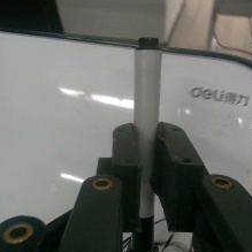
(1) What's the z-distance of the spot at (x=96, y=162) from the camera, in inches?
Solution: 6.1
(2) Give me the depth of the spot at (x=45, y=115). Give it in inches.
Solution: 6.6
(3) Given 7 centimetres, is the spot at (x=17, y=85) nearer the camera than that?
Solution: no
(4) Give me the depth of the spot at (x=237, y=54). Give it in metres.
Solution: 1.646
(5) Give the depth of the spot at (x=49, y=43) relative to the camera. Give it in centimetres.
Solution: 16.8
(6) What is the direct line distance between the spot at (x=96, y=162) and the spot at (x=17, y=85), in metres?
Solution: 0.079
